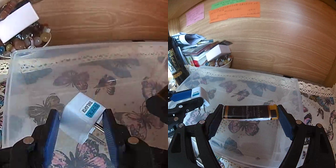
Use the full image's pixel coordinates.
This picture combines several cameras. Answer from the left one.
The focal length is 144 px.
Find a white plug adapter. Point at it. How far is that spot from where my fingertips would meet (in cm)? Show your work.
Where the fingertips would meet: at (81, 114), depth ≈ 13.1 cm
White plug adapter: at (81, 116), depth ≈ 10.8 cm
Forward = object depth - fingertip depth = 10.8 - 13.1 = -2.3 cm
Right of the fingertips ≈ 0.0 cm
Down from the fingertips ≈ -0.4 cm
Distance = √(forward² + right² + down²) = √((-2.3)² + 0.0² + (-0.4)²) = 2.3 cm
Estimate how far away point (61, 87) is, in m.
0.218
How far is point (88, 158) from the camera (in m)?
0.144
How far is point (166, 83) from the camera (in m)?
0.239
